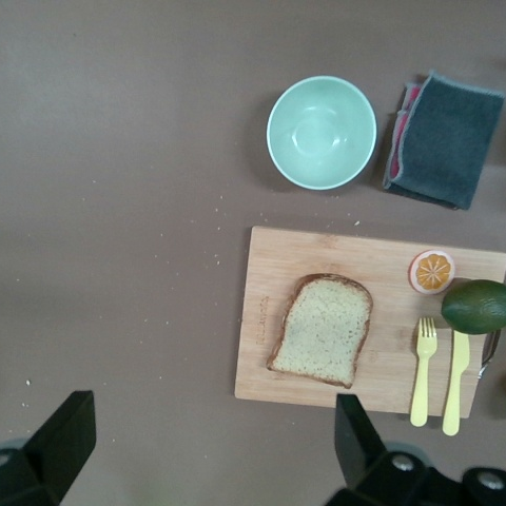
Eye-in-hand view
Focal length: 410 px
If the robot picked up the wooden board at (281, 255) and carried it over to the cutlery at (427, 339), would it move up or down in the image?
1. up 2. down
-> 2. down
The gripper's maximum opening is 14 cm. Is the orange slice narrow enough to go between the fingers?
1. No 2. Yes
-> 2. Yes
left or right: which way does the orange slice go to reach the wooden board at (281, 255)?
1. left 2. right
-> 1. left
